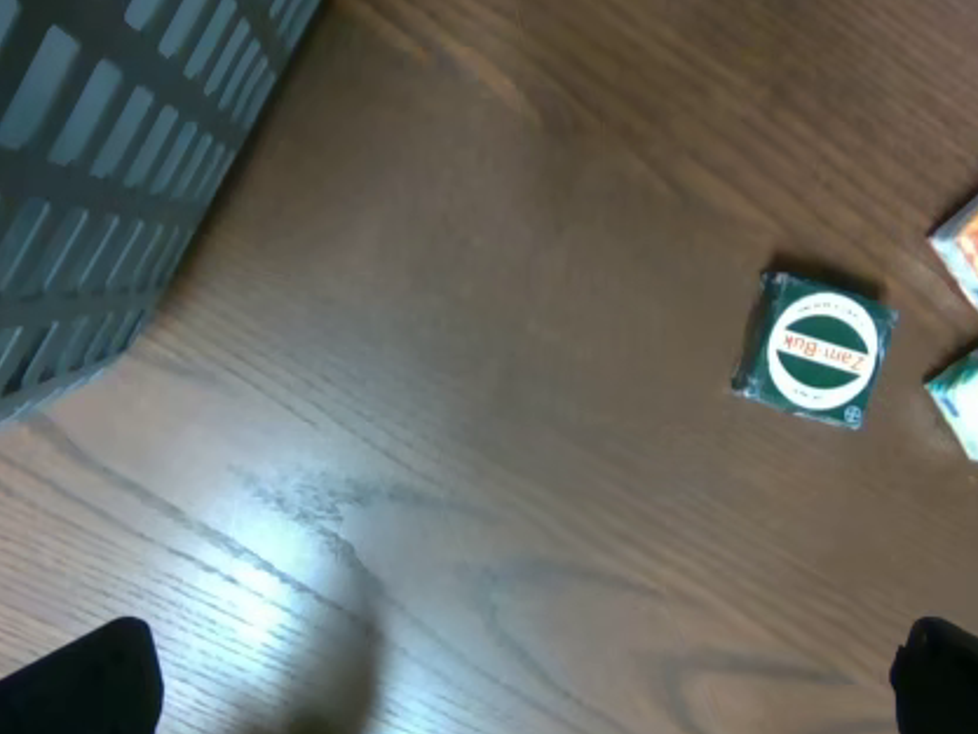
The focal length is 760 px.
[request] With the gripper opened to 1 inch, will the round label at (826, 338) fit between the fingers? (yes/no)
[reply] No
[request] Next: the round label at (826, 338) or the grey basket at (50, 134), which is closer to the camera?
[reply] The grey basket
